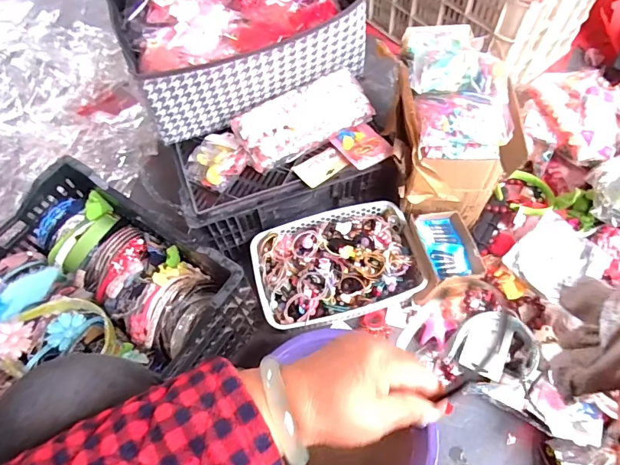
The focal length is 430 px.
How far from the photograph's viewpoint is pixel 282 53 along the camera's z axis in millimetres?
675

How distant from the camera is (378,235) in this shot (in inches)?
31.28

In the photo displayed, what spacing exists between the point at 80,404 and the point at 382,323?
1.911 feet

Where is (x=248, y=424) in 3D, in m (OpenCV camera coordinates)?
(-0.038, 0.119, 0.263)

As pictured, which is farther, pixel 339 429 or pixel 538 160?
pixel 538 160

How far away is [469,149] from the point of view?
69.1cm

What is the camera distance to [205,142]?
0.768 metres

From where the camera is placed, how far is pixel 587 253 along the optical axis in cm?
81.0

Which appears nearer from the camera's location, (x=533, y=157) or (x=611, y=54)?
(x=533, y=157)

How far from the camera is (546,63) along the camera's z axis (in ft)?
3.656

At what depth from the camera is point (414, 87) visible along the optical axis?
0.674 metres

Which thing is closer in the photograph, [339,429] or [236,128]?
[339,429]

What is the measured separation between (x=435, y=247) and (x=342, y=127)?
0.880ft

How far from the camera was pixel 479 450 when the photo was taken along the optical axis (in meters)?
0.709

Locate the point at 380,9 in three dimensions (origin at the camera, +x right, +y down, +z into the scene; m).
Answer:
(0.193, -0.609, 1.163)

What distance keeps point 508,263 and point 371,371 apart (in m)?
0.618

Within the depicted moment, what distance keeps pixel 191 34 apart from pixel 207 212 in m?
0.285

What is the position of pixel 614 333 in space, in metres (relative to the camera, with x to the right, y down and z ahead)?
(0.226, 0.075, 0.316)

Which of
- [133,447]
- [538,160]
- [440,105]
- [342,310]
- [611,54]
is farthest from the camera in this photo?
[611,54]

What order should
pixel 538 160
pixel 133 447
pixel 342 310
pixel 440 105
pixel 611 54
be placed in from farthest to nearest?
pixel 611 54, pixel 538 160, pixel 342 310, pixel 440 105, pixel 133 447

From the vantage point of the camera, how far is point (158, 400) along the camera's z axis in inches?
10.95

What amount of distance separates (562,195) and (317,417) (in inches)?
32.22

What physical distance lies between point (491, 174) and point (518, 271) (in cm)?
22.0
